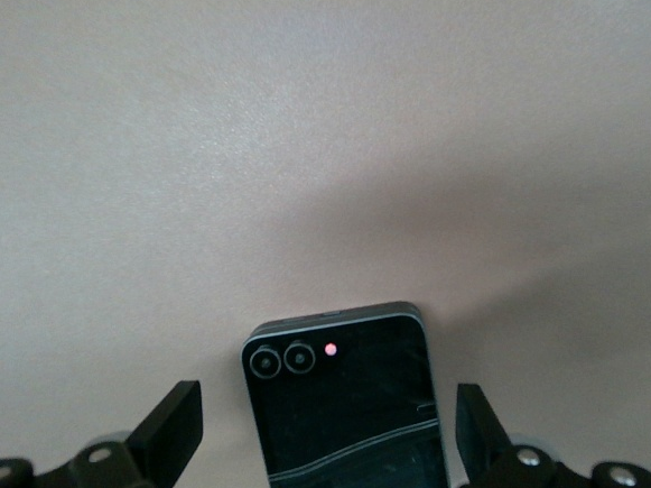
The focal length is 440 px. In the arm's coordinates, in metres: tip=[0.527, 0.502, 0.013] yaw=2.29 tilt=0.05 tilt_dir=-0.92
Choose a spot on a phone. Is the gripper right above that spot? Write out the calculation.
Phone: pixel (340, 385)
Where the gripper would land: (332, 394)
Offset right in the image ≈ 0.003 m
Offset up in the image ≈ 0.004 m
Image right, in the arm's axes = (cos(yaw), sin(yaw)) = (cos(2.29), sin(2.29)) = (-0.659, 0.752)
Image up, in the arm's axes = (-sin(yaw), cos(yaw)) = (-0.752, -0.659)
Move = offset right × image right + offset up × image up = 0.003 × (-0.659, 0.752) + 0.004 × (-0.752, -0.659) = (-0.005, 0.000) m
New position = tip + move = (0.527, 0.502) + (-0.005, 0.000) = (0.522, 0.502) m
Length of the move = √((-0.005)² + 0.000²) = 0.005 m
Lined up (within 0.02 m)? 0.005 < 0.02, so yes
